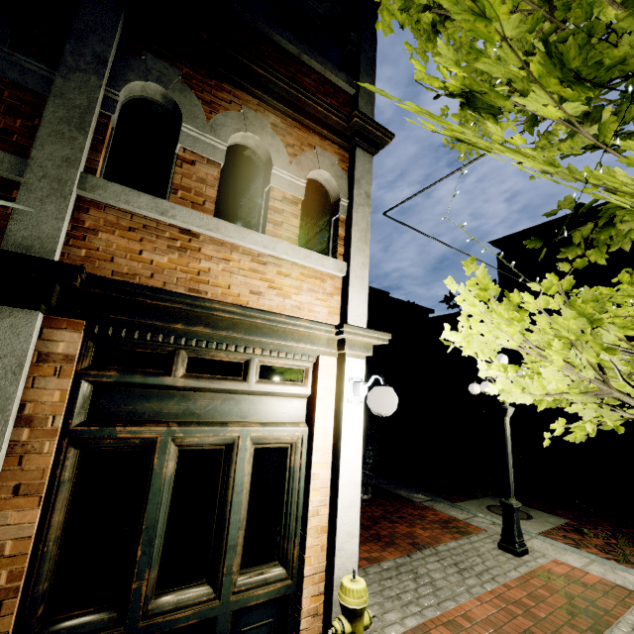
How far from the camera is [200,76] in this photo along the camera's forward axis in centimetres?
334

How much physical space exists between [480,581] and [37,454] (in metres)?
6.07

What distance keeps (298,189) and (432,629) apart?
553cm

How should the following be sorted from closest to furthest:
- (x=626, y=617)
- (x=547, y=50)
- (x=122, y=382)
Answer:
(x=547, y=50), (x=122, y=382), (x=626, y=617)

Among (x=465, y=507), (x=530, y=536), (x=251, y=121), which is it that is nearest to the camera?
(x=251, y=121)

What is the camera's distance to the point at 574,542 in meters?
6.91

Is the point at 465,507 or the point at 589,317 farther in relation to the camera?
the point at 465,507

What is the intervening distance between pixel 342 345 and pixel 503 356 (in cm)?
478

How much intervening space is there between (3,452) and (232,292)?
6.49ft

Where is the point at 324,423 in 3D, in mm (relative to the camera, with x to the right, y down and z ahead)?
(83, 1183, 3521)

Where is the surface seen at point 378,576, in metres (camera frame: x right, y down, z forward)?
(0.94, 3.93, 4.81)

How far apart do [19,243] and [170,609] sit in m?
3.11

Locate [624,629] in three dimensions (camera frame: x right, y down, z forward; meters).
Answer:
(3.90, 3.97, 4.02)

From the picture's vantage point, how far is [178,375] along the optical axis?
291 cm

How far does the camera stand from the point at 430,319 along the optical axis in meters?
28.4

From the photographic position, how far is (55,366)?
234 centimetres

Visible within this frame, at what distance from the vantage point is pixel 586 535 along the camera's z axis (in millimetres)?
7348

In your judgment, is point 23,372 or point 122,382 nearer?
point 23,372

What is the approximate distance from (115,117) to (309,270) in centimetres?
231

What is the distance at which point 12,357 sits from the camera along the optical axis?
2.11 m

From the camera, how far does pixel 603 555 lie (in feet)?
21.0

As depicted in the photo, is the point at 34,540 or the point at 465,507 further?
the point at 465,507

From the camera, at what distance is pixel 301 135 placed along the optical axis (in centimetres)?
397
